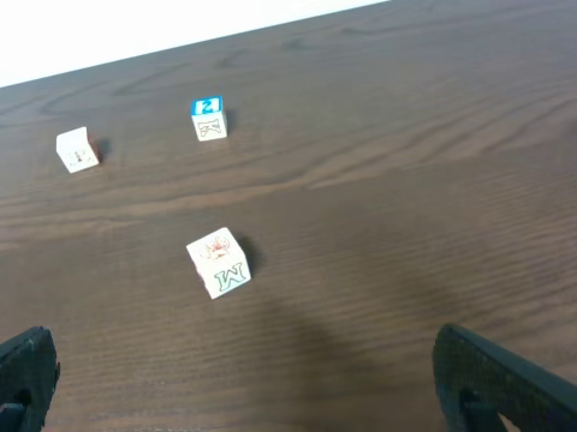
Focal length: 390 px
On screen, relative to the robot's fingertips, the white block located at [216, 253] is higher.
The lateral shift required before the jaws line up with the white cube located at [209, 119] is 0.03 meters left.
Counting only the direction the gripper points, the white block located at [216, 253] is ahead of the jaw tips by 0.15 meters.
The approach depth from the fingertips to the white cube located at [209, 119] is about 0.30 meters.
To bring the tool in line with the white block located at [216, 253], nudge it left.
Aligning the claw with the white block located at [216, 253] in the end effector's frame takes 0.02 meters left and 0.06 meters down.
